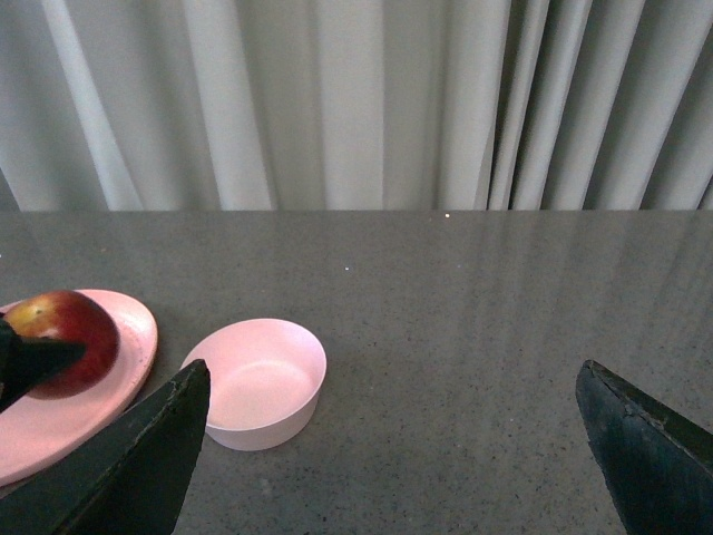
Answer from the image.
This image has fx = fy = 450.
For alignment with the bowl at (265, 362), is a left correction of the hand required? -> Yes.
To get my fingers lined up with the apple, which way and how far do I move sideways, in meters? -> Maybe 0.239 m to the left.
How far does the arm still need to advance before the fingertips are even with the apple, in meters? -> 0.203 m.
From the fingertips, how far forward (along the gripper axis) is the bowl, in meters? -> Approximately 0.245 m.
